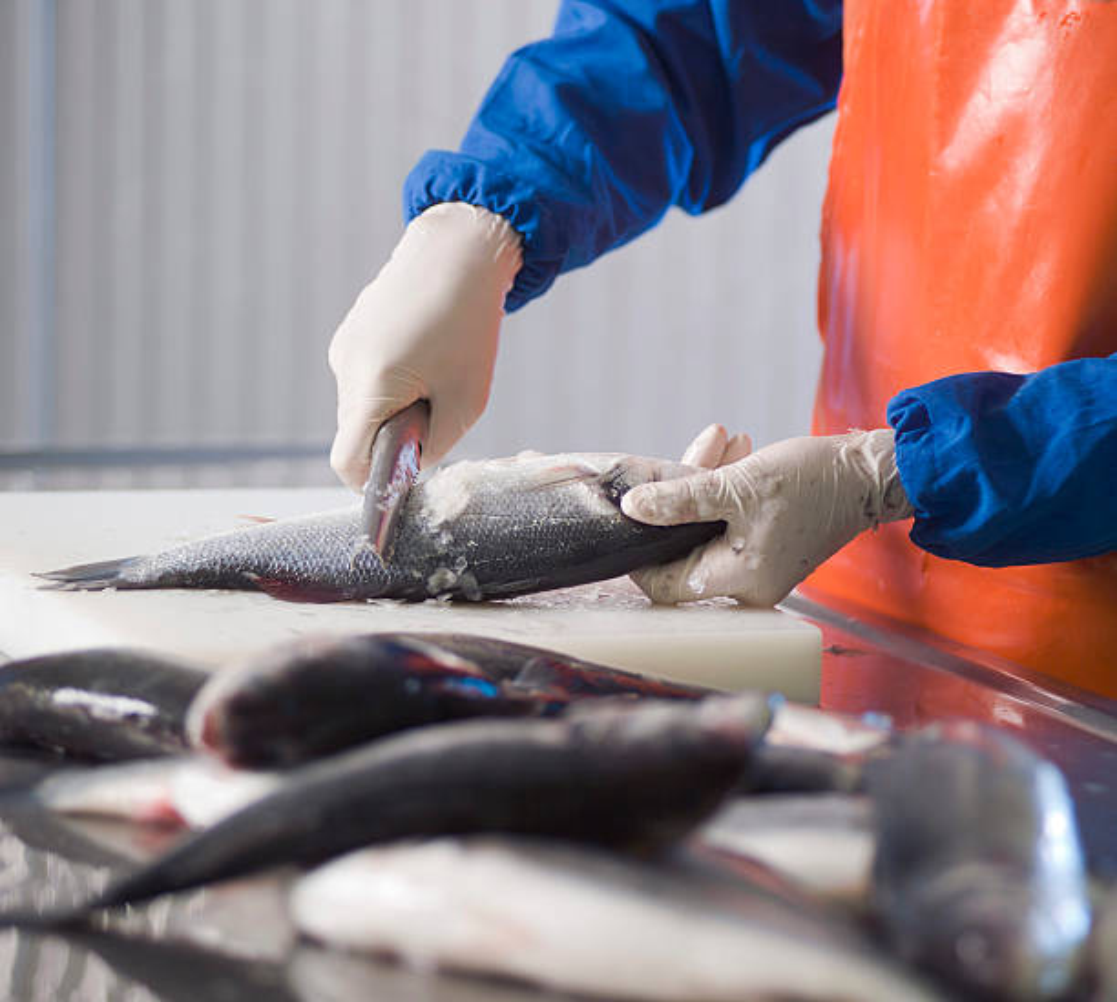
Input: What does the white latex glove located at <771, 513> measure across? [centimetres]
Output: About 10.1 cm
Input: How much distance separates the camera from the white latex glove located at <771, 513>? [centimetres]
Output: About 110.9 cm
